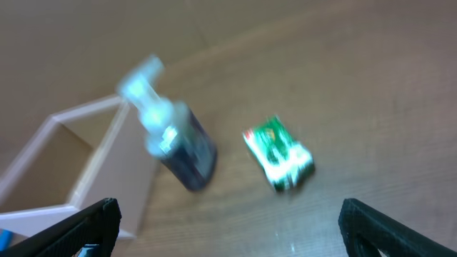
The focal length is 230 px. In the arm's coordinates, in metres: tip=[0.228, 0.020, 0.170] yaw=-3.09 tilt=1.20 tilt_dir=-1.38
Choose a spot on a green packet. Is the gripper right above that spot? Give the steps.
Green packet: pixel (283, 156)
Spot straight below the gripper: below the image
Gap right in the image ≈ 0.016 m
Gap up in the image ≈ 0.124 m
Image right, in the arm's axes = (cos(yaw), sin(yaw)) = (cos(-3.09), sin(-3.09)) = (-0.999, -0.052)
Image up, in the arm's axes = (-sin(yaw), cos(yaw)) = (0.052, -0.999)
Move = gap right · image right + gap up · image up = 0.016 · (-0.999, -0.052) + 0.124 · (0.052, -0.999) = (-0.010, -0.125) m
New position = tip + move = (0.228, 0.020) + (-0.010, -0.125) = (0.218, -0.105) m
Length of the move = √((-0.010)² + (-0.125)²) = 0.125 m
Lined up (within 0.02 m)? 0.125 ≥ 0.02, so no
